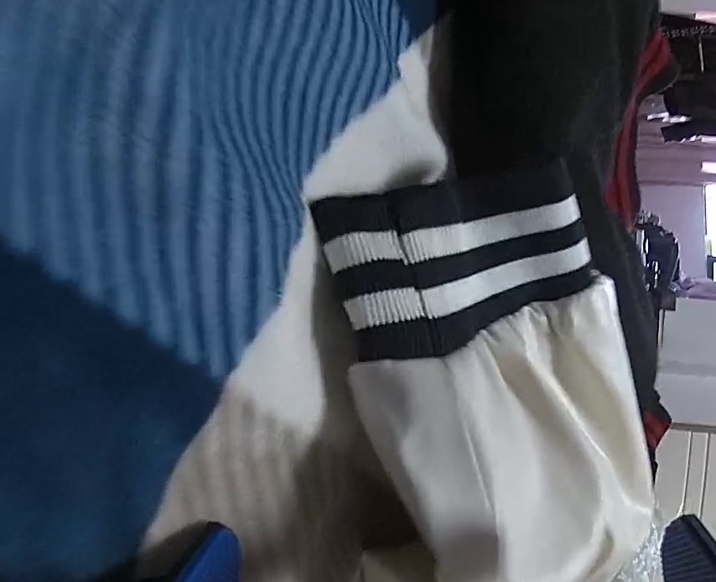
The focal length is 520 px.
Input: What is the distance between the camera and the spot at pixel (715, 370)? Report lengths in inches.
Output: about 67.4 inches
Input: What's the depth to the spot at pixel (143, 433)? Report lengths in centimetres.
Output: about 9.2 centimetres
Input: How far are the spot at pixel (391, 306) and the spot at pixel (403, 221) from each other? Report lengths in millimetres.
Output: about 24 millimetres
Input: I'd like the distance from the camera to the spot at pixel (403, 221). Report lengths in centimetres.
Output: about 13.9 centimetres
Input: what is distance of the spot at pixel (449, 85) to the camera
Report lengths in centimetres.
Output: about 19.1 centimetres
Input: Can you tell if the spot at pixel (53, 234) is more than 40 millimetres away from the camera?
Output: yes
